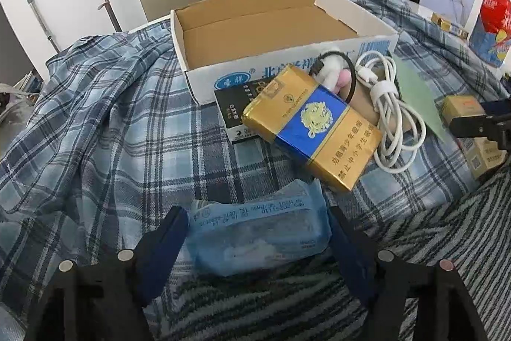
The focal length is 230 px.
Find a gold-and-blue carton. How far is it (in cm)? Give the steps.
Position in the image: (299, 117)
Opposite edges: (263, 89), (365, 165)
Size in the image = √((365 - 263)² + (165 - 89)²) = 127 px
Real size ≈ 8.4 cm
Distance from the camera = focal length · real size / size in the image = 230 · 8.4 / 127 = 15.2 cm
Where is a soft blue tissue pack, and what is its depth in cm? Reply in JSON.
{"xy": [281, 227], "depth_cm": 10.2}
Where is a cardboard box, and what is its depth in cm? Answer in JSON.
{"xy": [238, 38], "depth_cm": 26.9}
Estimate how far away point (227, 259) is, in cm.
10.0
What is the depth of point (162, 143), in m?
0.187
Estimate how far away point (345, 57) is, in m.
0.164
